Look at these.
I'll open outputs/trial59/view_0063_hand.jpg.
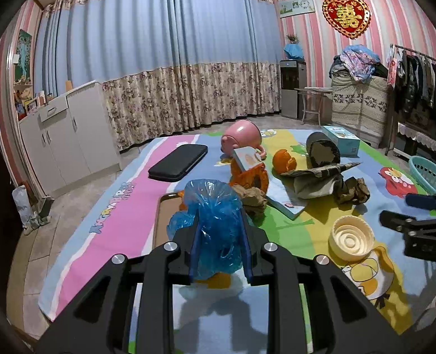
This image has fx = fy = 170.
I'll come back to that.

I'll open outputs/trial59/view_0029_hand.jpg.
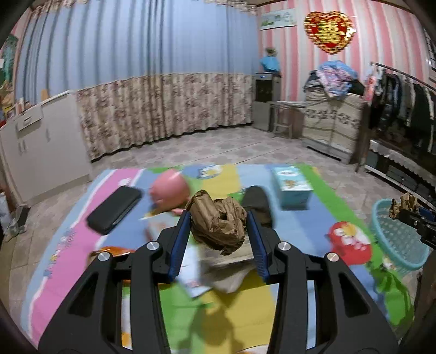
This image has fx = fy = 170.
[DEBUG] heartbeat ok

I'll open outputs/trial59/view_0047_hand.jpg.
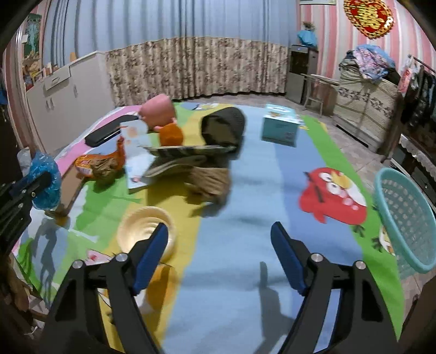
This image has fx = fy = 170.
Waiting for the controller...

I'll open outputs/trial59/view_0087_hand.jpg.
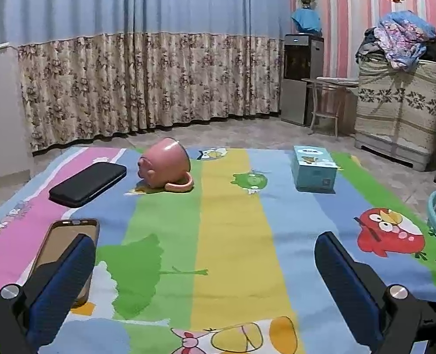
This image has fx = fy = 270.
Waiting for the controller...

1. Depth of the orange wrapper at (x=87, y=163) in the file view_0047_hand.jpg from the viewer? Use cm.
23.8
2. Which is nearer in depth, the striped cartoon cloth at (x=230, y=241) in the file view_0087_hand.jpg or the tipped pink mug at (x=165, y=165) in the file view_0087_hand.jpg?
striped cartoon cloth
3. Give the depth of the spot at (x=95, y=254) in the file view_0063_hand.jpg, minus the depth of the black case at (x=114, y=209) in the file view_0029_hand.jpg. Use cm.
-14.5
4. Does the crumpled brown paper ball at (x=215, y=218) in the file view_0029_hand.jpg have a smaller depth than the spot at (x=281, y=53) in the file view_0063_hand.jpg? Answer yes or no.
Yes
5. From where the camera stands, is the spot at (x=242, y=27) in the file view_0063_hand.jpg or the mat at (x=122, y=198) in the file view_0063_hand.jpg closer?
mat at (x=122, y=198) in the file view_0063_hand.jpg
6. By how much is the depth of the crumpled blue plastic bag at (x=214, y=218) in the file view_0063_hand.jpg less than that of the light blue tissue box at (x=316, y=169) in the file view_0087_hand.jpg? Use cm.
34.2
